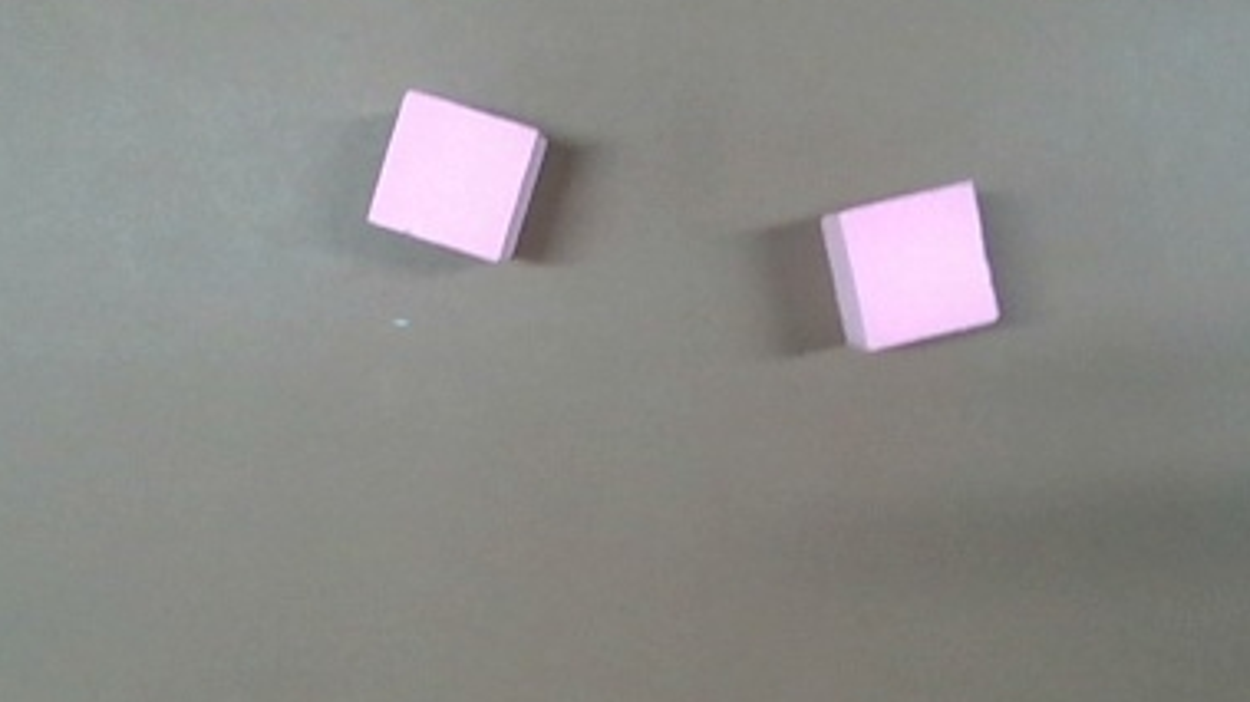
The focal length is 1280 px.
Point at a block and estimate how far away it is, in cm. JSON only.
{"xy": [460, 169], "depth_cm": 55.3}
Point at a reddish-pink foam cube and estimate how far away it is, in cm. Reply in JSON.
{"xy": [905, 255], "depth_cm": 55.5}
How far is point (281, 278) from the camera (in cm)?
61.8
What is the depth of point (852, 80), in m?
0.611
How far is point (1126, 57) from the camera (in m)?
0.610
